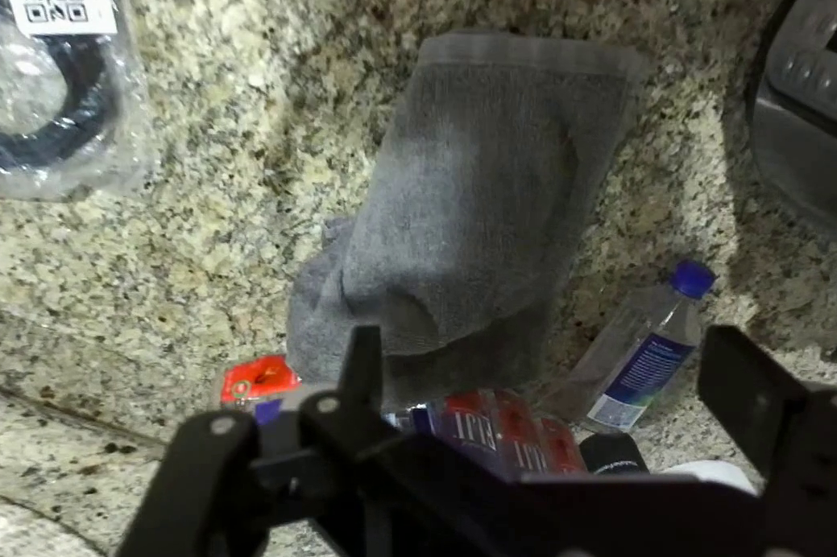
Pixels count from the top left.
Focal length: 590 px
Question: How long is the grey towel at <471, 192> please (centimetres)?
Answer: 28.4 centimetres

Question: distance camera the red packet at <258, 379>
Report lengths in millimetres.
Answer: 493 millimetres

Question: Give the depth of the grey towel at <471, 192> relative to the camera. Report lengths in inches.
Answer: 15.6 inches

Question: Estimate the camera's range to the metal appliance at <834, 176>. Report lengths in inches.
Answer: 13.5 inches

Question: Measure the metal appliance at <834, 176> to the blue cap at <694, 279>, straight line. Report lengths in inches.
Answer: 6.0 inches

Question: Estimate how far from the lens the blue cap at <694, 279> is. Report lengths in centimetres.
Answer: 48.1 centimetres

